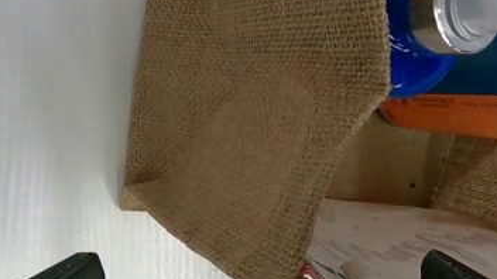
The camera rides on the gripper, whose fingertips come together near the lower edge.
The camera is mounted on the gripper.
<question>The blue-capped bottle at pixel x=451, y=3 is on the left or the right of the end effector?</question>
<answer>Right.</answer>
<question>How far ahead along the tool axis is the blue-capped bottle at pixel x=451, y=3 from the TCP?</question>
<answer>Around 5.8 centimetres.</answer>
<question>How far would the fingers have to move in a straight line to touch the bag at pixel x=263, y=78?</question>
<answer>Around 9.1 centimetres.</answer>
